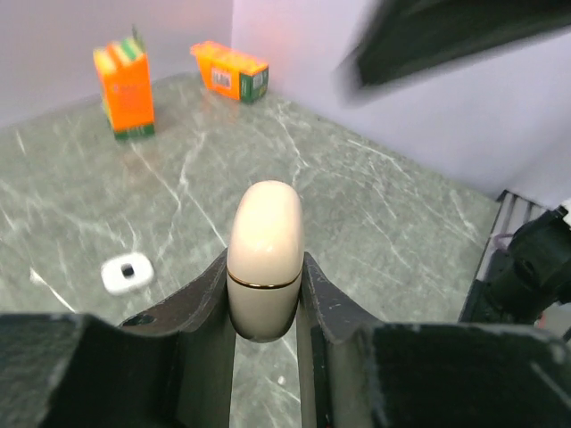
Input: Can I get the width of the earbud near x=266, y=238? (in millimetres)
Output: About 22 mm.
